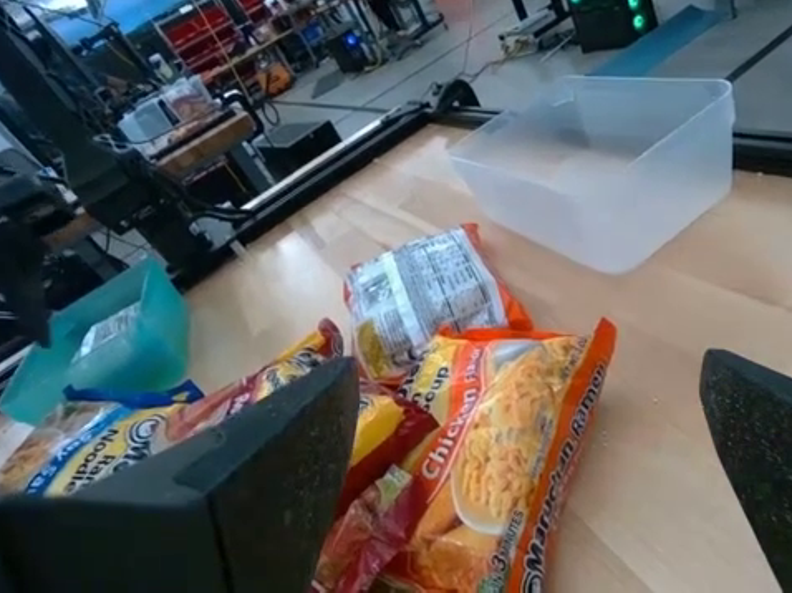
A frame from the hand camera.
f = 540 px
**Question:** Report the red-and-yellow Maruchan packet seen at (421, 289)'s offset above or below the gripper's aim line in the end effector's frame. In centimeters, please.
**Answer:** The gripper's vertical error to the red-and-yellow Maruchan packet seen at (421, 289), expressed in its own frame, is 6.1 cm down.

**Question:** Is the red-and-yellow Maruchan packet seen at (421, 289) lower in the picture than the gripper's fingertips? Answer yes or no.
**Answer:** No.

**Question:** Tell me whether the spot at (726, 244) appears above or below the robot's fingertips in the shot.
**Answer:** The spot at (726, 244) appears above the robot's fingertips in the shot.

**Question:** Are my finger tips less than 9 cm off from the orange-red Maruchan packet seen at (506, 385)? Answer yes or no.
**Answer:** no

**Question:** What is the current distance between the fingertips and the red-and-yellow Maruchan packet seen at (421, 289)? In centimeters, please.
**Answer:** About 23.6 cm from the red-and-yellow Maruchan packet seen at (421, 289).

